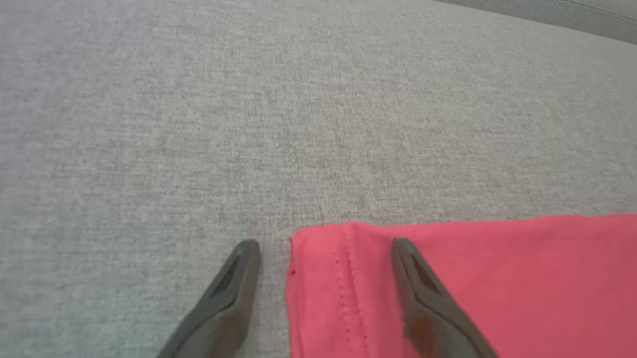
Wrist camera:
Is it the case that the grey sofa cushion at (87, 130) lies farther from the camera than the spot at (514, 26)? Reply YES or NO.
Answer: NO
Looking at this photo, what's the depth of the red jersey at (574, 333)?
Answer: The red jersey at (574, 333) sits about 9.9 cm away.
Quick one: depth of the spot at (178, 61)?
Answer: Its depth is about 13.6 cm.
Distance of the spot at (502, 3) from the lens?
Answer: Its depth is about 38.0 cm.
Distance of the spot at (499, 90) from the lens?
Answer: 16.4 cm from the camera.
